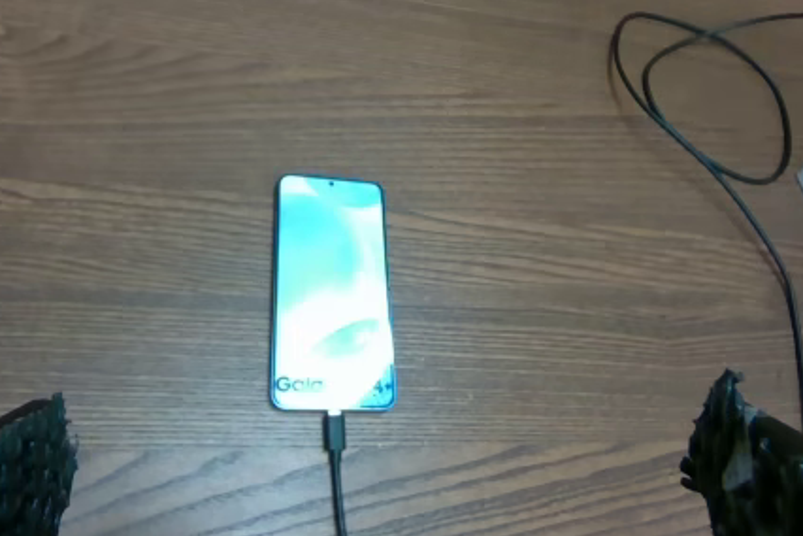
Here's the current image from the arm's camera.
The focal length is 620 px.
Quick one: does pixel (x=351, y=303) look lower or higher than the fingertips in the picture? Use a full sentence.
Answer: Pixel (x=351, y=303) is higher in the picture.
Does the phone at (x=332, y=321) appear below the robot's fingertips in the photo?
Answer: No.
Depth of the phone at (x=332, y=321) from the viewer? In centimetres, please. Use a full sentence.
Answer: The estimated depth of the phone at (x=332, y=321) from the camera is 38.3 centimeters.
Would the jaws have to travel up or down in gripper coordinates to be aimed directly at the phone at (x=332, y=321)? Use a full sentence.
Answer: In gripper coordinates, pointing straight at the phone at (x=332, y=321) requires the gripper to move down.
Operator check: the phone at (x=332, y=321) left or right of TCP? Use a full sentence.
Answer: The side of the gripper that the phone at (x=332, y=321) is on is the left.
